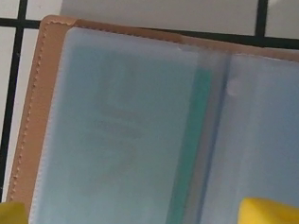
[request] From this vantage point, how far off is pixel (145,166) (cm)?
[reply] About 13.9 cm
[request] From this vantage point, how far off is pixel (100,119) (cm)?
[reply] About 14.1 cm
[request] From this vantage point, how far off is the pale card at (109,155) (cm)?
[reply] About 14.1 cm
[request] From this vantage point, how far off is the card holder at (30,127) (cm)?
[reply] About 15.1 cm
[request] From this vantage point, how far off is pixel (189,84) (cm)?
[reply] About 13.6 cm
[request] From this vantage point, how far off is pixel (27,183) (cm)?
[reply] About 15.0 cm
